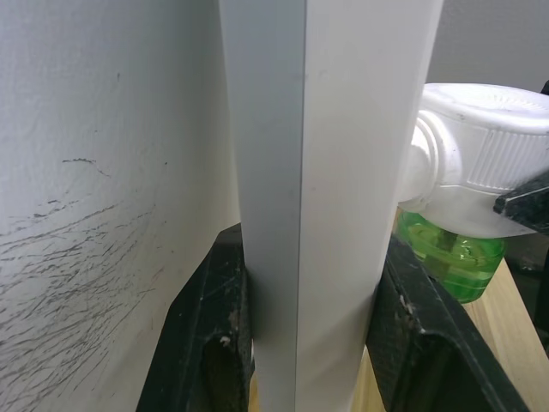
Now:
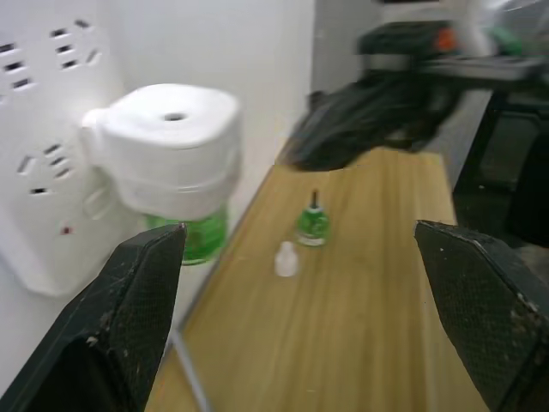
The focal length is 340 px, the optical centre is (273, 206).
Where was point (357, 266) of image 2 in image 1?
hidden
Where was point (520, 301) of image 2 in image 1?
on the gripper
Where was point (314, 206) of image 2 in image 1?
hidden
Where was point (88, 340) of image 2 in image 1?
on the gripper
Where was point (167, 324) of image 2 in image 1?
on the gripper
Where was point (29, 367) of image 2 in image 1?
on the gripper
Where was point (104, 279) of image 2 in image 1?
on the gripper
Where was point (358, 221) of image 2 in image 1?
hidden
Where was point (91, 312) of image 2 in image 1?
on the gripper
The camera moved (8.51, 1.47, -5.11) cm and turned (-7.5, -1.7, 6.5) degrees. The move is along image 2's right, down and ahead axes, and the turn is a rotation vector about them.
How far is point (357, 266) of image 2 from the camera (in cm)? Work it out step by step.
Same point in image 1: hidden, so can't triangulate
Estimated depth ≈ 42.5 cm
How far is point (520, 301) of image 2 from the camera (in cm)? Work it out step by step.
Same point in image 1: it moves with the camera, so can't triangulate
Estimated depth ≈ 6.2 cm
